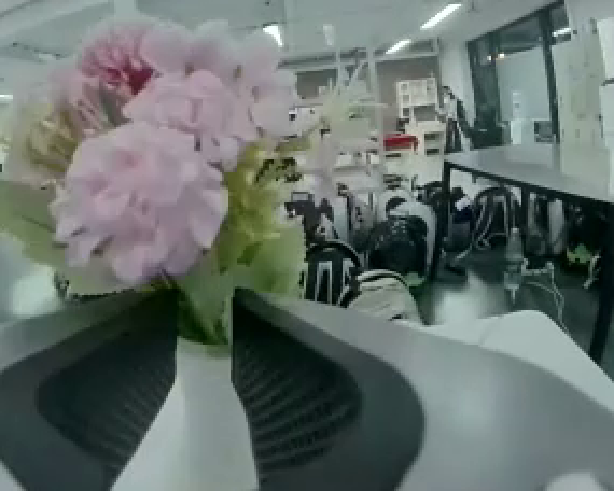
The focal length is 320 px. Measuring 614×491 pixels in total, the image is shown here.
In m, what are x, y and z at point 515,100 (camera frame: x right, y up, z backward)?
(3.524, 2.045, -4.805)

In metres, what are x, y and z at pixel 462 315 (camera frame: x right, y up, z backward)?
(0.755, -0.362, -1.678)

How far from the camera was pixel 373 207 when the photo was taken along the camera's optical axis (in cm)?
247.2

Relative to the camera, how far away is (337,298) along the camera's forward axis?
154.9 cm

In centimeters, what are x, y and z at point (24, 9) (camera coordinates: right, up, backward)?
(-283.6, 225.7, -187.8)

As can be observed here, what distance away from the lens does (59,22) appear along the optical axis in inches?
84.53

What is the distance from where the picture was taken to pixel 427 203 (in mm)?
2295

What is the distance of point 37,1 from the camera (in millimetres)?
1847

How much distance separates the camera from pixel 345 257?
1.580m

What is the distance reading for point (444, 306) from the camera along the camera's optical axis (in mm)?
1748

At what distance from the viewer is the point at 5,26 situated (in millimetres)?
1928

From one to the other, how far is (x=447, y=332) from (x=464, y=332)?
0.022 metres

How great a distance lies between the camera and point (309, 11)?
357.8cm

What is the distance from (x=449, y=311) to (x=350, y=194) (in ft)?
3.562
